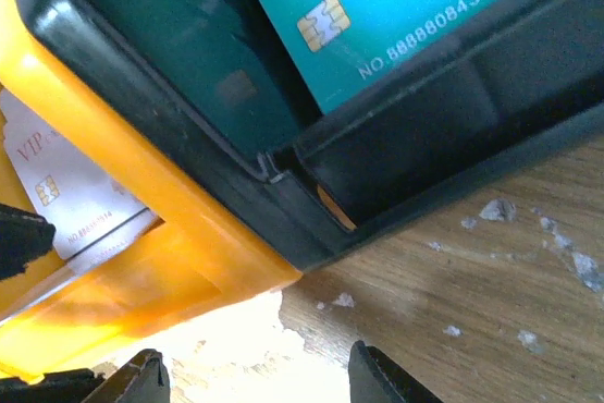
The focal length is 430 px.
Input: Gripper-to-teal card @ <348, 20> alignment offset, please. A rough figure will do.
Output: Right: 20 millimeters, up: 71 millimeters.
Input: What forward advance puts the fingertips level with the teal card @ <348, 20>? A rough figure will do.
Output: 35 millimeters.
